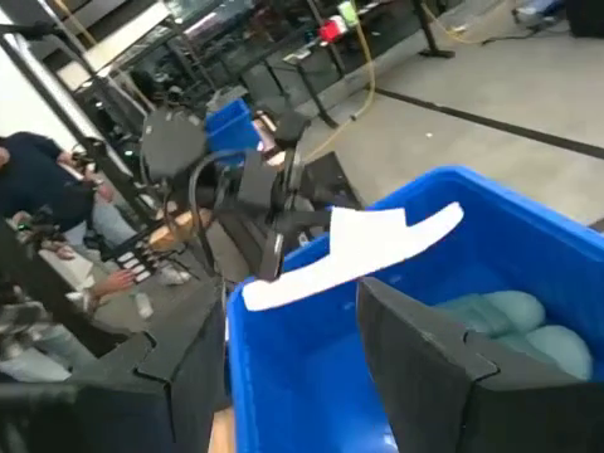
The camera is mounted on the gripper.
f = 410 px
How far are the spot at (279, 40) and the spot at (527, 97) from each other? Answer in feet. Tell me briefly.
Around 9ft, point to point.
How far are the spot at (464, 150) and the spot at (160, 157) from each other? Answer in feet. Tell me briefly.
Around 9ft, point to point.
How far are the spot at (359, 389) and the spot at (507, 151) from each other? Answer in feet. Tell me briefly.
Around 7ft, point to point.
